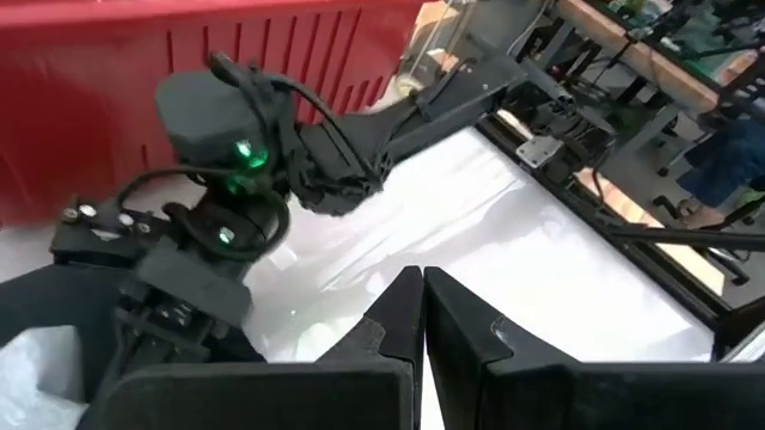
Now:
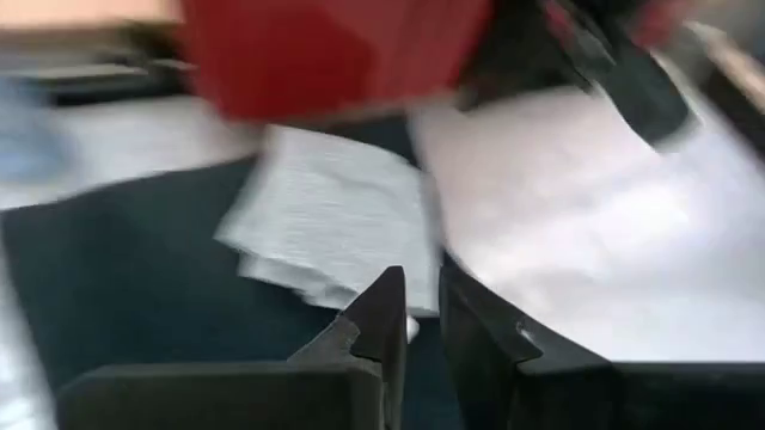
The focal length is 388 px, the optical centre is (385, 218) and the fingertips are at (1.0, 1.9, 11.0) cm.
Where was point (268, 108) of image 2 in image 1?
[52, 199]
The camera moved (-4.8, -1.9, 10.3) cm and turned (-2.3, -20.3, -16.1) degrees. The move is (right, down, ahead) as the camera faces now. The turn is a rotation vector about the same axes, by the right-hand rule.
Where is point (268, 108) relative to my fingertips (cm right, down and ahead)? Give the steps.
Same point in image 1: (52, 199)
Lens distortion: too large to triangulate
Depth ≈ 32.0 cm
Right of the camera = (x - centre x) * depth / focal length = (268 - 385) * 32.0 / 388 = -9.6 cm
Down from the camera = (y - centre y) * depth / focal length = (108 - 218) * 32.0 / 388 = -9.1 cm
Offset = (right, down, depth) - fingertips = (-9.6, -9.1, 32.0) - (1.0, 1.9, 11.0) = (-10.6, -11.0, 21.0) cm
If I closed now, would that point be between the fingertips? no
